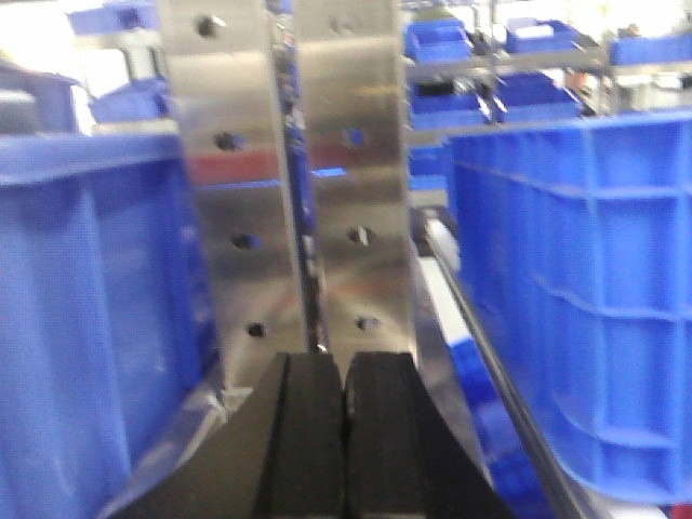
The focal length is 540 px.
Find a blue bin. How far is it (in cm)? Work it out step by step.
Location: (573, 210)
Opposite edges: (570, 121), (570, 473)
Span in pixels = 473 - 121 = 352 px
Actual span ≈ 16.6 cm
Distance from the camera = focal length × actual span / span in pixels = 540 × 16.6 / 352 = 25.5 cm
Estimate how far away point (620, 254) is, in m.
0.23
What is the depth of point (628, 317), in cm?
23.2
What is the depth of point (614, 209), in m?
0.23
